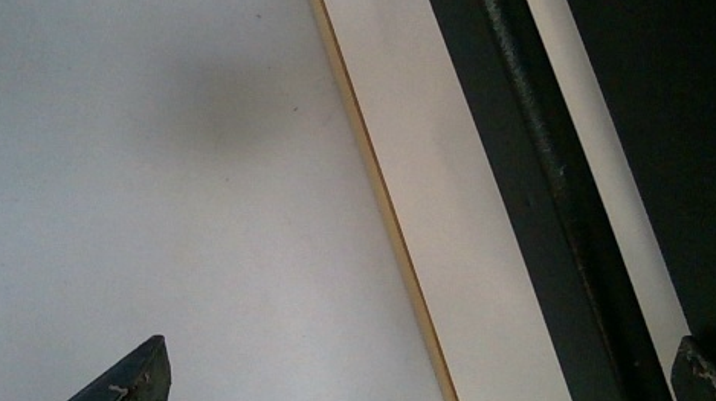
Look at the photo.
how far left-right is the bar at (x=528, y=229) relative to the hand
About 1.6 centimeters to the right.

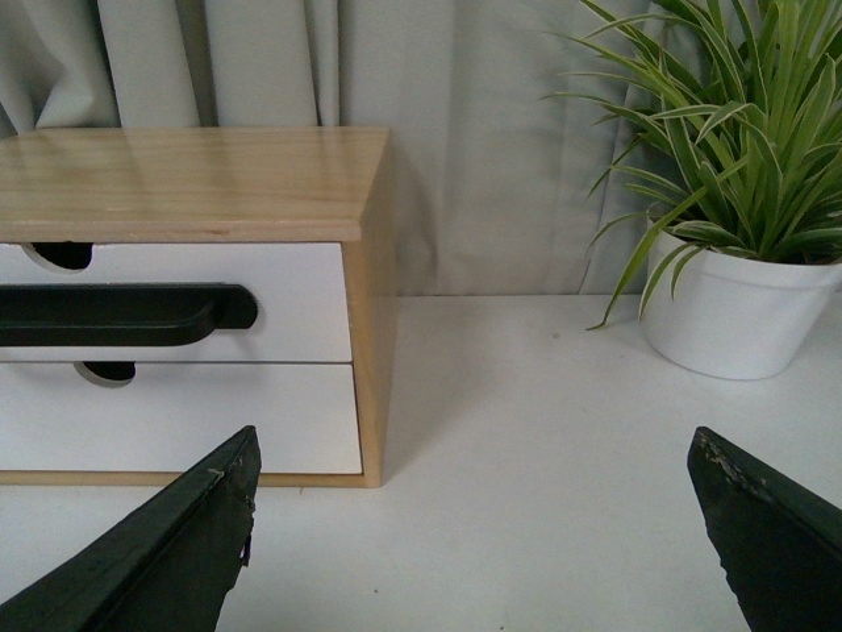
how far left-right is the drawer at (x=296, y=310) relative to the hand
About 8.1 centimeters to the left.

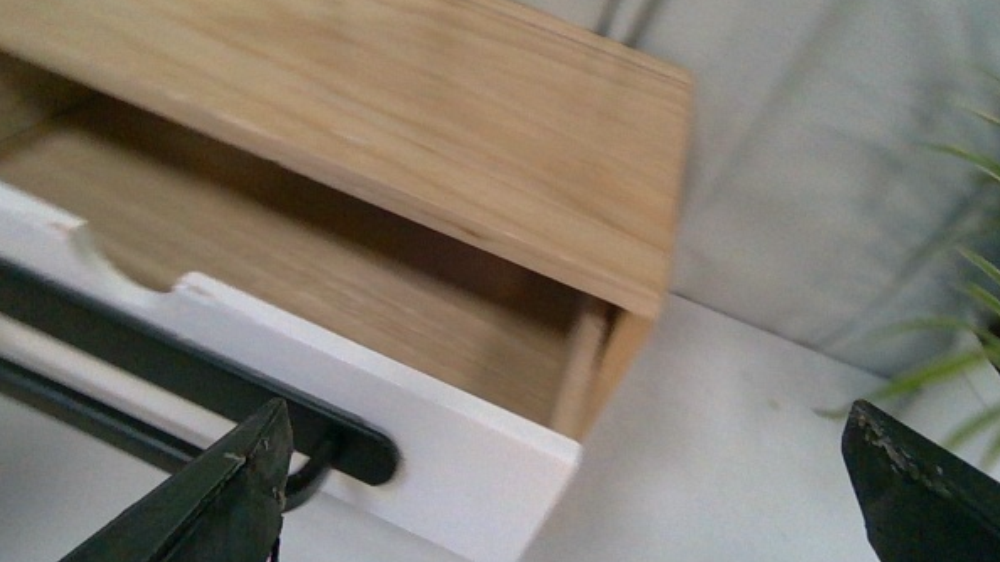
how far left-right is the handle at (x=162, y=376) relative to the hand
About 12.8 centimeters to the left.

